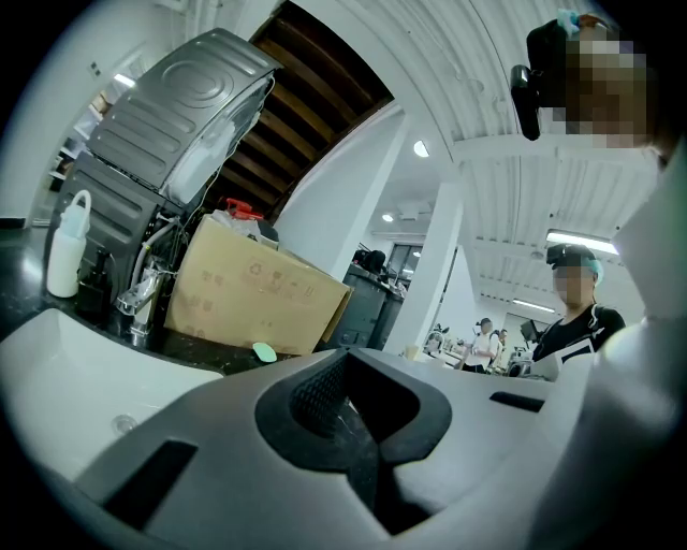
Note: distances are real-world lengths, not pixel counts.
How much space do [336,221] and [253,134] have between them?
1.556 m

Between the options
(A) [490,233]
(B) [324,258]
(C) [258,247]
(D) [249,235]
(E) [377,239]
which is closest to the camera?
(C) [258,247]

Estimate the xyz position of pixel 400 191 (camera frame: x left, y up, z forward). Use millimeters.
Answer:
(-2155, 3071, 5666)

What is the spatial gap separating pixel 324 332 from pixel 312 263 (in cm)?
48.3

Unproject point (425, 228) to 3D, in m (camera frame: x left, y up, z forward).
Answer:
(-3.690, 1.999, 6.831)

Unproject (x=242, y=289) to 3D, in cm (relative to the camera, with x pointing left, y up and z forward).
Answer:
(29.0, -4.9, 41.8)

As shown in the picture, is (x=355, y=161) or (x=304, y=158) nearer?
(x=355, y=161)

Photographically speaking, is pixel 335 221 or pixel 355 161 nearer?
pixel 335 221

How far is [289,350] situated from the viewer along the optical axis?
579 millimetres

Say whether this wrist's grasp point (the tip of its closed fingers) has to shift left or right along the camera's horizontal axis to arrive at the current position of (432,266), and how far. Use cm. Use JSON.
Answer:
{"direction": "right", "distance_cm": 81.2}

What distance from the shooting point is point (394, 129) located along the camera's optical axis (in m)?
1.083

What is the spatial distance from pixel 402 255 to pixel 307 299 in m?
8.031

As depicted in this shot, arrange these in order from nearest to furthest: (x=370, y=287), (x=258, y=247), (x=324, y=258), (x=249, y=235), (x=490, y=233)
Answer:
(x=258, y=247)
(x=249, y=235)
(x=324, y=258)
(x=370, y=287)
(x=490, y=233)

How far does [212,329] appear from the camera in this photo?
38.7cm

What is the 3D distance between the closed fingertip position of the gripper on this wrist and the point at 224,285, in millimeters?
436

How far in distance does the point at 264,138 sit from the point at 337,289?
199.0 cm

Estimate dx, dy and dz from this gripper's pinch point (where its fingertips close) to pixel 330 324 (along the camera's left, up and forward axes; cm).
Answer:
(7.2, -18.4, 60.0)

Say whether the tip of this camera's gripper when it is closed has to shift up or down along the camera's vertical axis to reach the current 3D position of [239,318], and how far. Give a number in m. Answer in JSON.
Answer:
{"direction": "down", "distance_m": 0.086}

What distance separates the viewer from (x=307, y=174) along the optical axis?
1811 mm

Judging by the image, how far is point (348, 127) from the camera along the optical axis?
1338mm

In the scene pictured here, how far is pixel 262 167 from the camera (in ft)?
5.584

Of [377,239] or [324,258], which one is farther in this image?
[377,239]

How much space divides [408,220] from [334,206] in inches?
260.04

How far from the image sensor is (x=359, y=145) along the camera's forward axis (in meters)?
1.416

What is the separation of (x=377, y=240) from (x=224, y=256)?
8.133 meters

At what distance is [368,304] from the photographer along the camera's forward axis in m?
1.291

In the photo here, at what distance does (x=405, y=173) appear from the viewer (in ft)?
15.548
